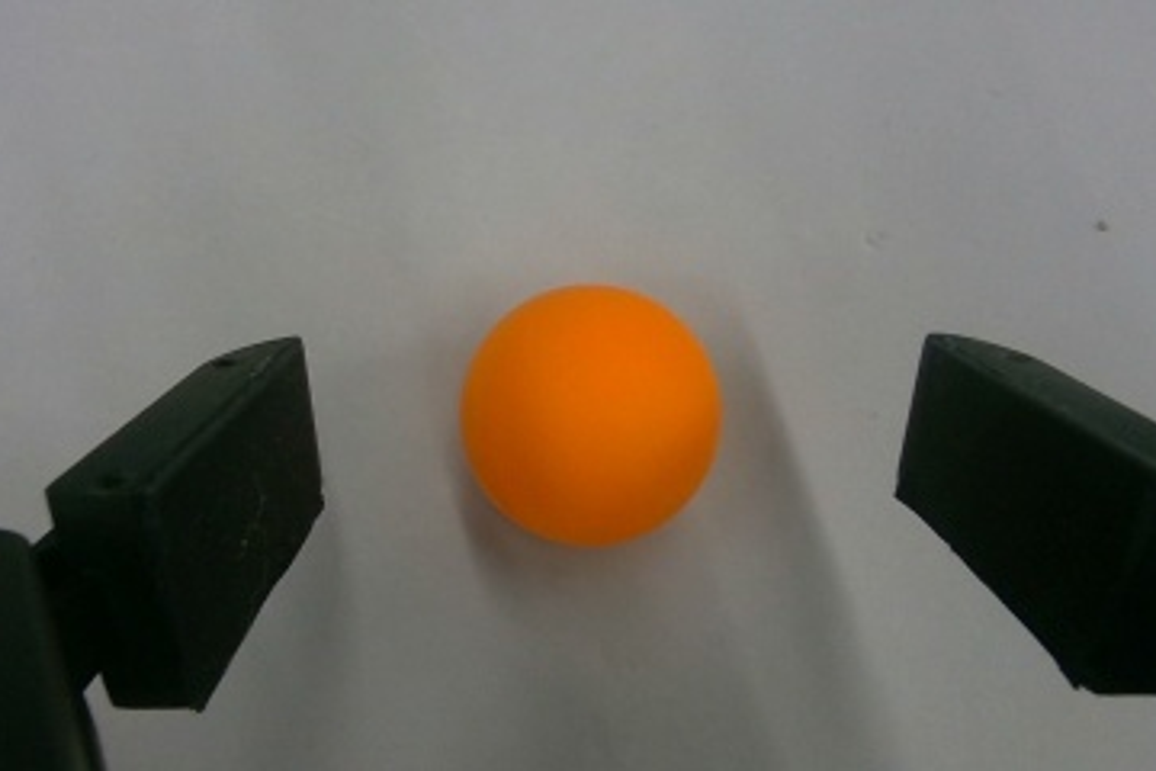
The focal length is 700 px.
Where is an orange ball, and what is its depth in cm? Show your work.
Position in the image: (592, 412)
Opposite edges: (460, 416), (717, 416)
Span in the image = 717 − 460 = 257 px
Physical span ≈ 3.7 cm
Depth = focal length × physical span / span in the image = 700 × 3.7 / 257 = 10.1 cm
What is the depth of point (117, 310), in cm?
12.9
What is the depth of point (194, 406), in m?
0.076
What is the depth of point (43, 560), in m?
0.062
